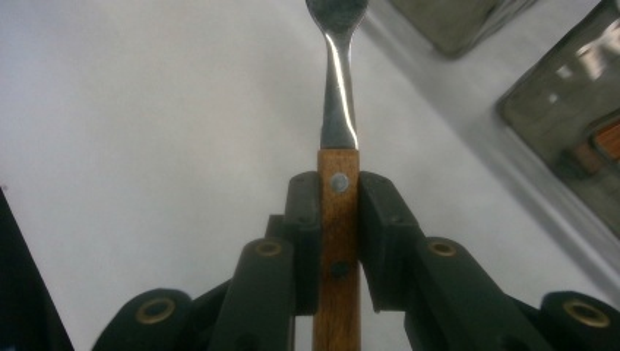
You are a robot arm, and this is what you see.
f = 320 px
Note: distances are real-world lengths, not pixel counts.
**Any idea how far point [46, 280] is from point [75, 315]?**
25mm

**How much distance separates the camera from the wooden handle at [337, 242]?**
85mm

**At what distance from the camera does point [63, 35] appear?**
199mm

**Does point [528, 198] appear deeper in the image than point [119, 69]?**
No

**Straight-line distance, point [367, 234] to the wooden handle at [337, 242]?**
10mm

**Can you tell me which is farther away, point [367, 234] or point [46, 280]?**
Point [46, 280]

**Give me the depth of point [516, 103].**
155mm

